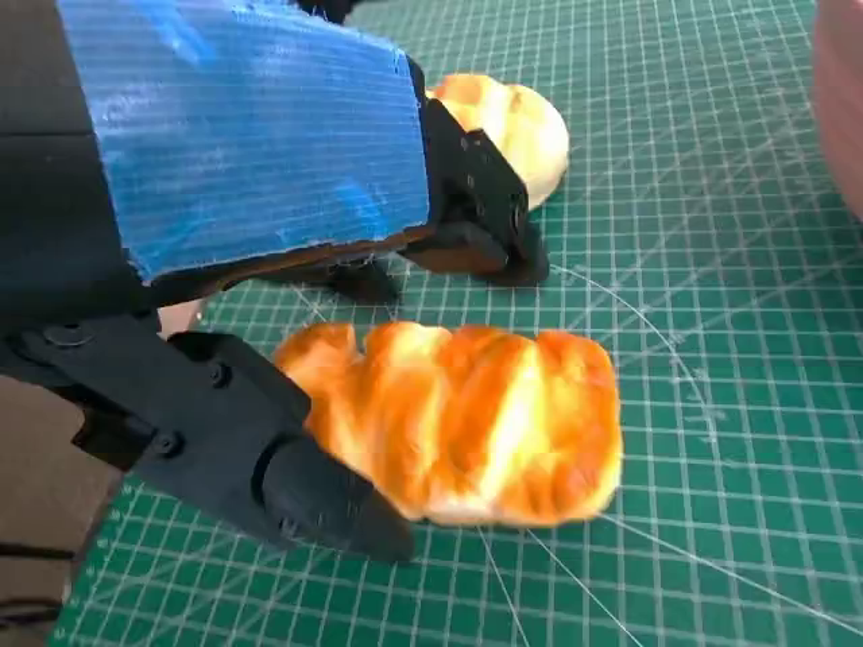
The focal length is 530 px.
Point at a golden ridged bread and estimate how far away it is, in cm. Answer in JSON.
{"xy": [475, 425], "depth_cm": 13.9}
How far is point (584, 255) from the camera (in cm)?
21.8
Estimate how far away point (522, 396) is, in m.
0.140
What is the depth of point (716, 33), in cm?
28.6
